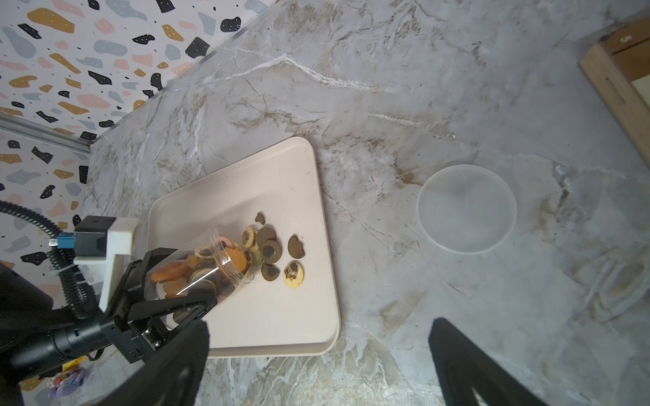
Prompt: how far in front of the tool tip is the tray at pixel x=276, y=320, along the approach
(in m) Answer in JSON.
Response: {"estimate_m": 0.144}

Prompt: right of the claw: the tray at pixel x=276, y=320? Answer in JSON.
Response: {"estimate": false}

